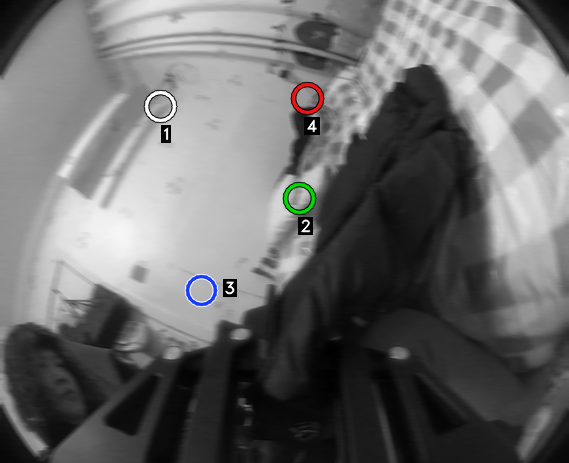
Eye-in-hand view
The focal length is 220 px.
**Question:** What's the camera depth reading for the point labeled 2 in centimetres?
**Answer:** about 83.7 centimeters

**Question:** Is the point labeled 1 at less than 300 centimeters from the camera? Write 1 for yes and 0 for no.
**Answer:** 1

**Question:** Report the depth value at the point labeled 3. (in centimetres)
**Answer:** about 101.7 centimeters

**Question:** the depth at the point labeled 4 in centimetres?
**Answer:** about 133.4 centimeters

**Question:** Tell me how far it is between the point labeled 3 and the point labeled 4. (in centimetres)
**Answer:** about 142.3 centimeters

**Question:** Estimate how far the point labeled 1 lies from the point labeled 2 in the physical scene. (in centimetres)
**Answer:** about 144.1 centimeters

